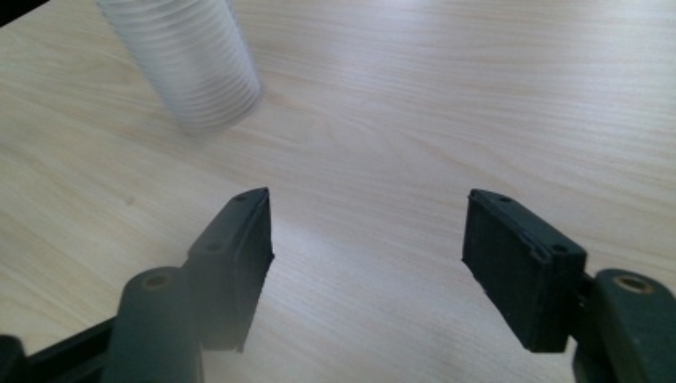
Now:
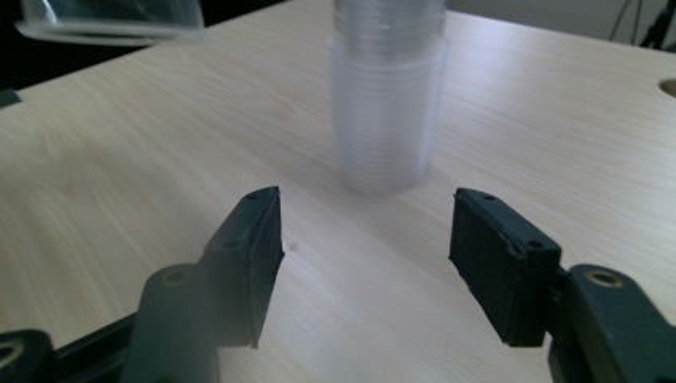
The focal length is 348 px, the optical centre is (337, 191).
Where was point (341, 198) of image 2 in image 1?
[178, 144]
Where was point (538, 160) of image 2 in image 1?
[367, 59]
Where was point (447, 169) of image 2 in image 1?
[282, 90]
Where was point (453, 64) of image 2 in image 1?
out of view
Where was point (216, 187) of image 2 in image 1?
[54, 166]
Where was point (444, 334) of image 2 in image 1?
hidden
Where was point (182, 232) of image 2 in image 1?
[19, 218]
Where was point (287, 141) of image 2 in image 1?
[128, 102]
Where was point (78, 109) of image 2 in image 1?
out of view
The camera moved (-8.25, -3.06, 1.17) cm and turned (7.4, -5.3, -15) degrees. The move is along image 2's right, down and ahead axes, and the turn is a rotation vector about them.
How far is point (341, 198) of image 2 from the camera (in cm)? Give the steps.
In image 1: (178, 144)
Lens distortion: small
With the camera's turn undone = (178, 144) rotated by (-7.4, 5.3, 15) degrees = (228, 156)
Disparity in x = 228 - 341 = -113 px
Pixels from centre = 228 - 337 = -109 px
Depth = (focal length * move right - pixels from centre * move ahead) / disparity = (348 * (-8.25) - (-109) * 1.17) / (-113) = (-2871 - (-127.53)) / (-113) = -2743.47 / (-113) = 24.3 cm
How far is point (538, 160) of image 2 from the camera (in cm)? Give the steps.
In image 1: (367, 59)
Lens distortion: small
With the camera's turn undone = (367, 59) rotated by (-7.4, 5.3, 15) degrees = (425, 122)
Disparity in x = 425 - 538 = -113 px
Pixels from centre = 425 - 337 = 88 px
Depth = (focal length * move right - pixels from centre * move ahead) / disparity = (348 * (-8.25) - 88 * 1.17) / (-113) = (-2871 - 102.96) / (-113) = -2973.96 / (-113) = 26.3 cm
